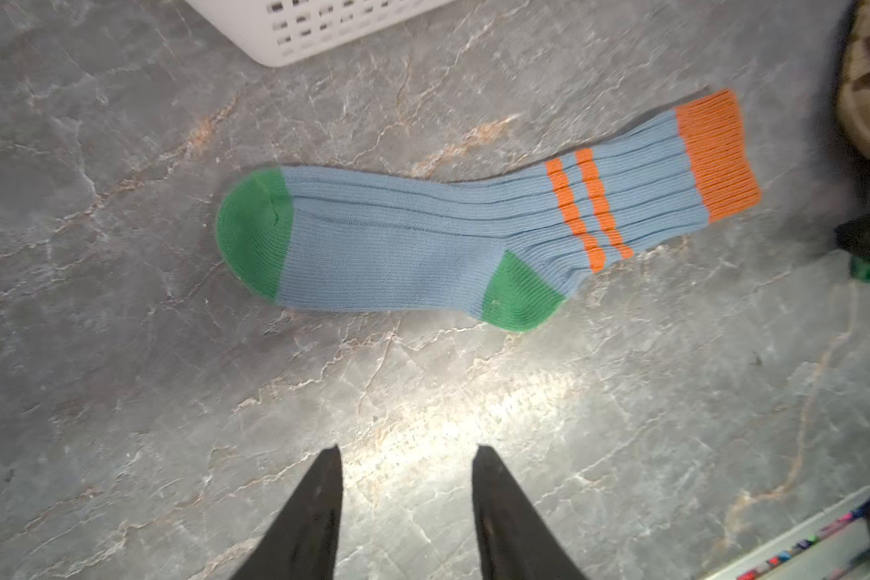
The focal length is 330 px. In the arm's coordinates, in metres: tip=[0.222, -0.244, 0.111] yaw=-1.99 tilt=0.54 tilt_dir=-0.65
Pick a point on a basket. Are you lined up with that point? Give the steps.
Basket: at (282, 22)
Going straight down, the gripper lands at: (376, 383)
Gap right in the picture ≈ -0.044 m
Gap up in the picture ≈ 0.159 m
Picture right, in the arm's axes = (cos(yaw), sin(yaw)) = (cos(-1.99), sin(-1.99)) = (-0.407, -0.913)
Picture up, in the arm's axes = (-sin(yaw), cos(yaw)) = (0.913, -0.407)
Move = gap right · picture right + gap up · picture up = -0.044 · (-0.407, -0.913) + 0.159 · (0.913, -0.407) = (0.163, -0.025) m
Target = tip + move = (0.222, -0.244) + (0.163, -0.025) = (0.385, -0.269) m
Distance to move = √(0.163² + (-0.025)²) = 0.165 m
Lined up (within 0.02 m)? 0.165 ≥ 0.02, so no
